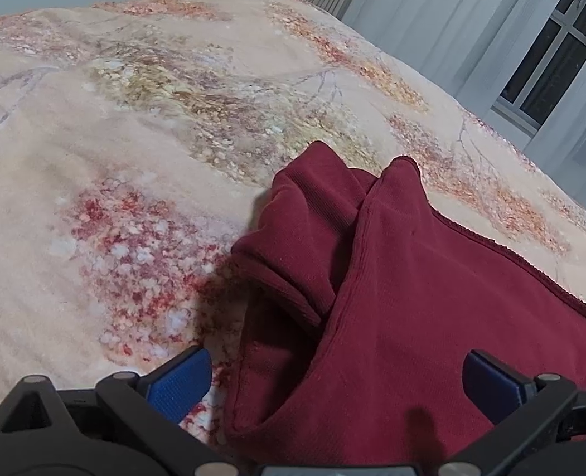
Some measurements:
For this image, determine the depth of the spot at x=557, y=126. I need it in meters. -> 2.230
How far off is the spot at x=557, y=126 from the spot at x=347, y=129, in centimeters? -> 255.7
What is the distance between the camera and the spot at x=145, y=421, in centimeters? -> 7.6
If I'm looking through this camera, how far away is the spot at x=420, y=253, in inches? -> 9.0
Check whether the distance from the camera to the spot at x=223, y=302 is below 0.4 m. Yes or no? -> Yes
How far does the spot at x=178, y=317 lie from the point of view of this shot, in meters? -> 0.146
